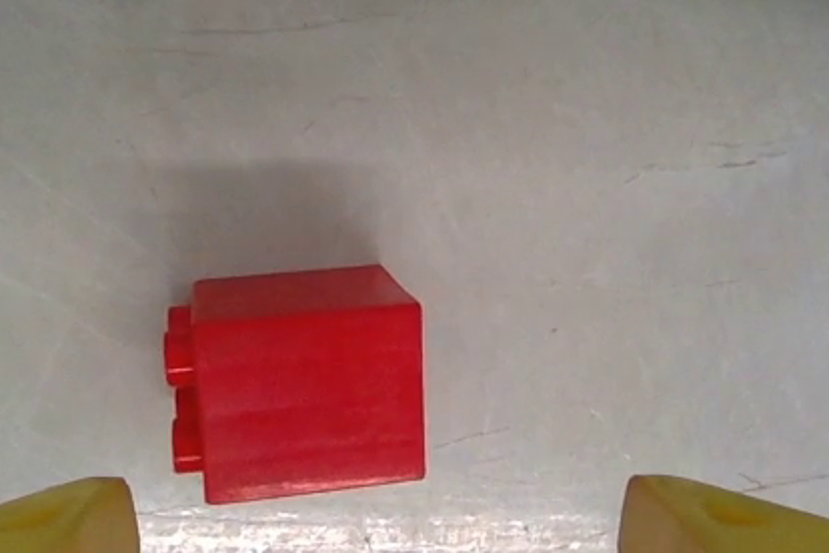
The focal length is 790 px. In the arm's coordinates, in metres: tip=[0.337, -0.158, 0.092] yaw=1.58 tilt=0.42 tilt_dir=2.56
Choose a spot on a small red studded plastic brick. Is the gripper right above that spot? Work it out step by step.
Small red studded plastic brick: pixel (303, 381)
Where the gripper would land: (318, 409)
Error right in the picture ≈ -0.002 m
Error up in the picture ≈ 0.005 m
Picture right, in the arm's axes = (cos(yaw), sin(yaw)) = (cos(1.58), sin(1.58)) = (-0.009, 1.000)
Picture up, in the arm's axes = (-sin(yaw), cos(yaw)) = (-1.000, -0.009)
Move = error right · picture right + error up · picture up = -0.002 · (-0.009, 1.000) + 0.005 · (-1.000, -0.009) = (-0.005, -0.002) m
Target = tip + move = (0.337, -0.158) + (-0.005, -0.002) = (0.332, -0.160) m
Length of the move = √((-0.005)² + (-0.002)²) = 0.005 m
Lined up (within 0.02 m)? 0.005 < 0.02, so yes
